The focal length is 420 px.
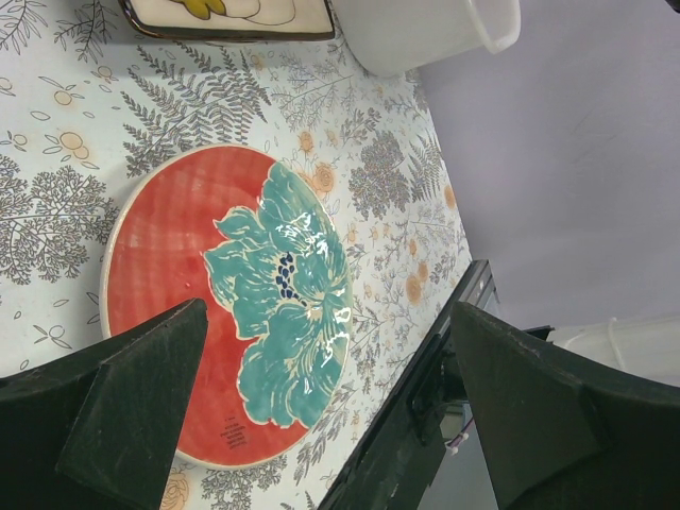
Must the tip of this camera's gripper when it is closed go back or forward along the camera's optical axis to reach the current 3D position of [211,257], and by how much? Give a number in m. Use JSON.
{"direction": "forward", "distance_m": 0.132}

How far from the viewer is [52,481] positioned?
2.74 inches

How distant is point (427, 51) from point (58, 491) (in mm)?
485

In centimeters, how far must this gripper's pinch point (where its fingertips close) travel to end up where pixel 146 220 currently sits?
14.0

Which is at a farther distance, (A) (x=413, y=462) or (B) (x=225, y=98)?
(A) (x=413, y=462)

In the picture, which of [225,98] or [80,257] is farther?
[225,98]

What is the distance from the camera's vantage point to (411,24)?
0.42 meters

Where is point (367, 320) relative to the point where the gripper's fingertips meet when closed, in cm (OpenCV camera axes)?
(3.9, 4.7, 29.2)

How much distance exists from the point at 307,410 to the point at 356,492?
5.30 inches

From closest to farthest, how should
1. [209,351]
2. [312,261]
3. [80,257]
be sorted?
[80,257], [209,351], [312,261]

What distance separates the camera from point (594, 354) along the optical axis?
1.406 feet

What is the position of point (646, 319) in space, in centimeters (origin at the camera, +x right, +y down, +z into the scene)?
(32.0, 6.1, 41.9)

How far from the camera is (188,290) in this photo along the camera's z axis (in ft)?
0.86

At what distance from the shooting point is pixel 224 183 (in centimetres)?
28.9

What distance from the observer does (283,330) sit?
1.066ft

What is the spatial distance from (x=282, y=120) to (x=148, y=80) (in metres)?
0.13

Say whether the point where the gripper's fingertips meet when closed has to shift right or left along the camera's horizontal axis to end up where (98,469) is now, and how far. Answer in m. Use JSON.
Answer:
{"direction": "left", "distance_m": 0.045}

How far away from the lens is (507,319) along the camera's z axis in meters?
0.81

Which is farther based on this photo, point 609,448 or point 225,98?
point 225,98

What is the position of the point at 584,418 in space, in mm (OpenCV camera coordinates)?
(44, 28, 71)

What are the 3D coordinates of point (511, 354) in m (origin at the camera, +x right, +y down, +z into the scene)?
(0.044, 0.023, 0.100)

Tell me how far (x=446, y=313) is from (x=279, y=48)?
1.366 feet

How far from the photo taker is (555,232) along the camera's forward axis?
68.8cm

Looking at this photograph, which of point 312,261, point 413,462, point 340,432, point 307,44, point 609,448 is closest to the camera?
point 609,448

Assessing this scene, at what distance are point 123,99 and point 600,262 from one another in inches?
28.06

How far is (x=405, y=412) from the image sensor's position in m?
0.48

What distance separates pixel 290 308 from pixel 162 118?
0.546 ft
